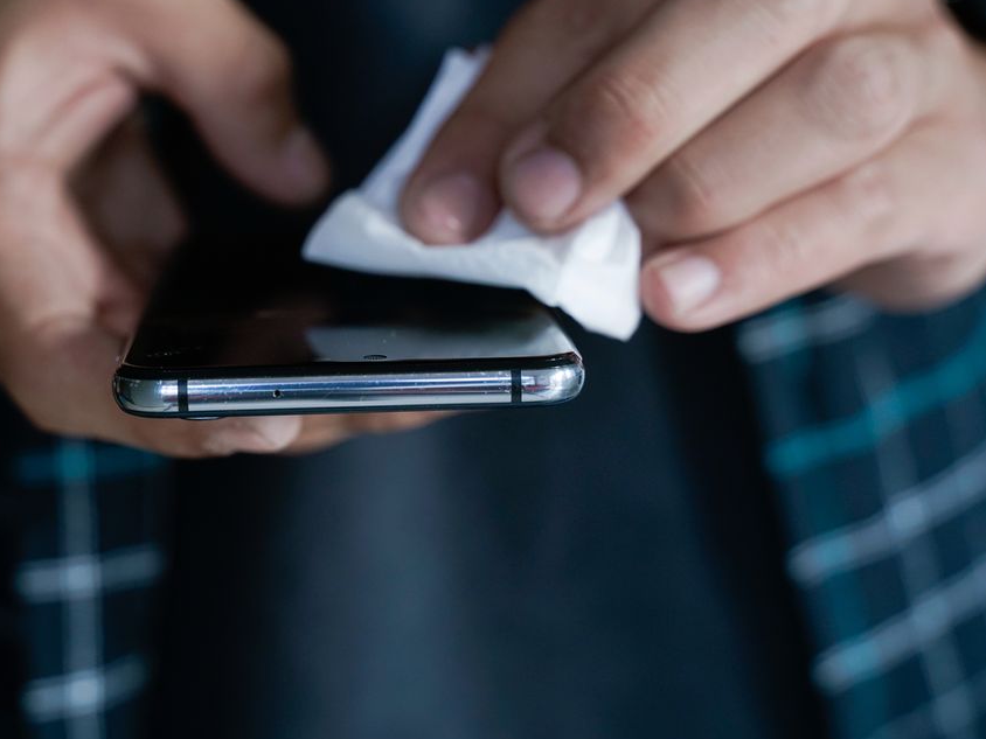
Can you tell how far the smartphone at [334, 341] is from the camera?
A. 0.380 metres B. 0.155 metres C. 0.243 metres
C
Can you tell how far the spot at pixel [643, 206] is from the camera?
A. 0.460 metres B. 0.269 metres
B
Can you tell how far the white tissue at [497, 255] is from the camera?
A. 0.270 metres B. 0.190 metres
A
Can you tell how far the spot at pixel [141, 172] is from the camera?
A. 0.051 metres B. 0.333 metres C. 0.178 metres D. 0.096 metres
B
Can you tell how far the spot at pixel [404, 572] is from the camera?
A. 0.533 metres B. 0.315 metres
B
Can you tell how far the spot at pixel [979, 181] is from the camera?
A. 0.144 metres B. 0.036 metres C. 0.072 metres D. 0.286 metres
D
